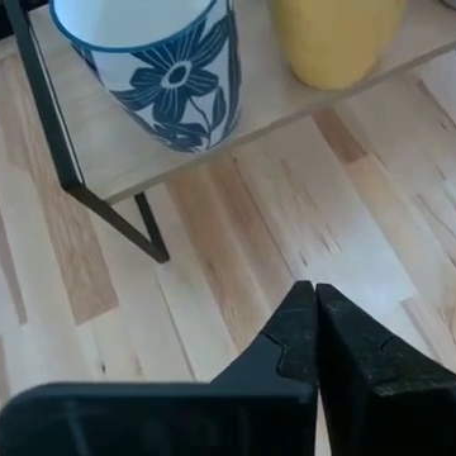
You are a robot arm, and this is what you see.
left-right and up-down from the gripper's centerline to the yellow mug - 23mm right; 79mm up
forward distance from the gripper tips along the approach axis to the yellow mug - 162mm
